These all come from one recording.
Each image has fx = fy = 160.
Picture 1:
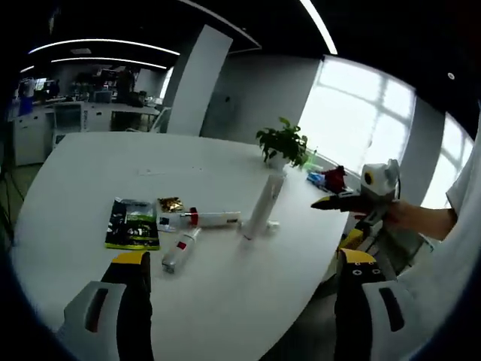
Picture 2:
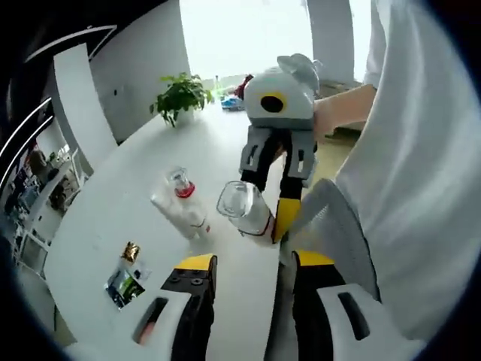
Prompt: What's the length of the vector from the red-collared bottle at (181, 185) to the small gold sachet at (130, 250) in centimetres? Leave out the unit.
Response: 28.6

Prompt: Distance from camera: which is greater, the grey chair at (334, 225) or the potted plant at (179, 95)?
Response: potted plant

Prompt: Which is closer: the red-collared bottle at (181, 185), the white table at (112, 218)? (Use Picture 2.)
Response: red-collared bottle

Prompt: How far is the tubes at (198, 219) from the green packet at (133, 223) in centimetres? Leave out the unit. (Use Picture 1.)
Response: 15.2

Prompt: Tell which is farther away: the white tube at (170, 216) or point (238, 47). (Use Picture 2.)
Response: point (238, 47)

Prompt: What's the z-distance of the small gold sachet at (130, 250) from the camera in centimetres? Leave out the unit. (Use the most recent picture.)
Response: 33.9

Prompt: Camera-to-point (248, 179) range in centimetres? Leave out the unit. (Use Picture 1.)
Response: 74.2

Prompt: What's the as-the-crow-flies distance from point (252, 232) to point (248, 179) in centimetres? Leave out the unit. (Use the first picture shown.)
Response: 43.4

